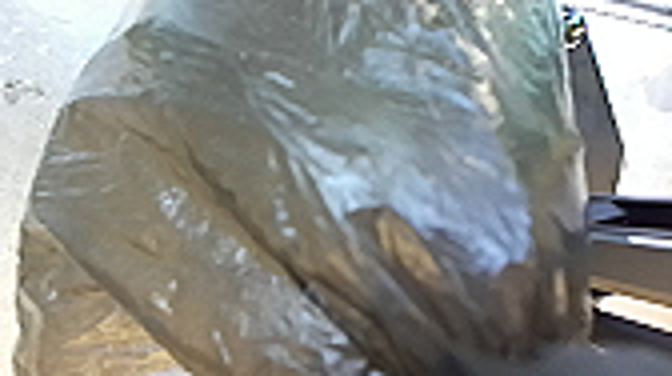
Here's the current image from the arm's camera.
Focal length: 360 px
Of the surface at (646, 278) and the surface at (30, 122), the shallower in depth is the surface at (646, 278).
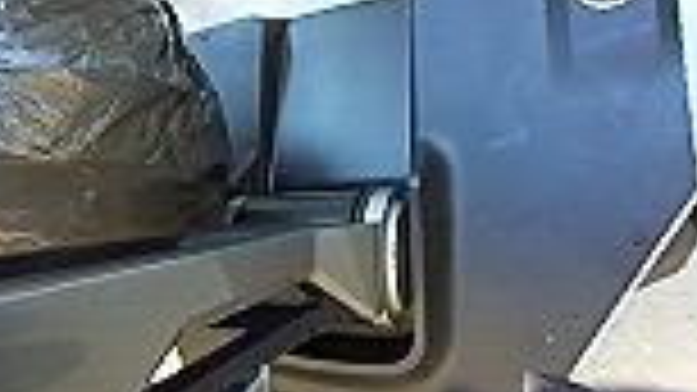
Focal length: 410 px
Of the surface at (143, 79) and the surface at (97, 321), the shallower in depth is the surface at (97, 321).
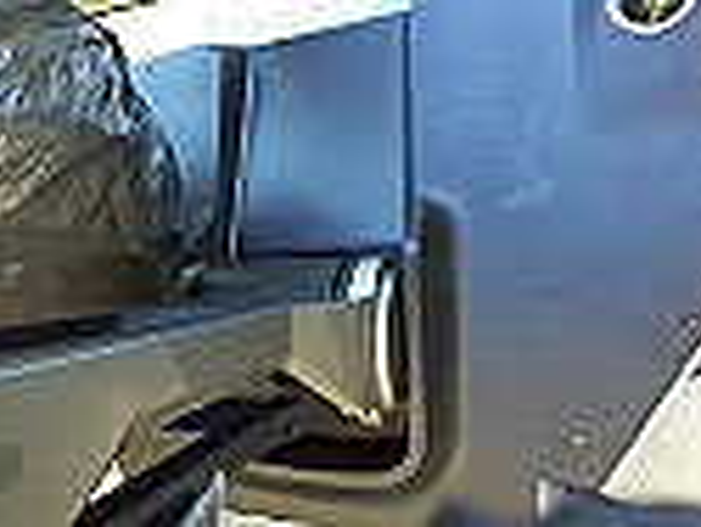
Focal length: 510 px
Of the surface at (322, 170) and the surface at (468, 311), the shallower in depth is the surface at (468, 311).
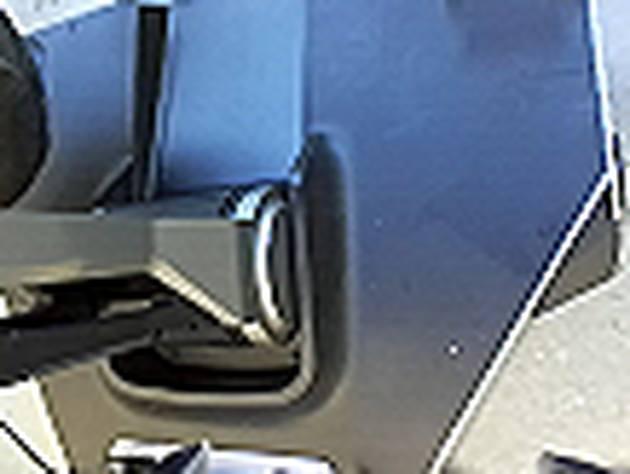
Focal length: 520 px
Of the surface at (78, 95) and the surface at (361, 112), the shallower in depth is the surface at (361, 112).
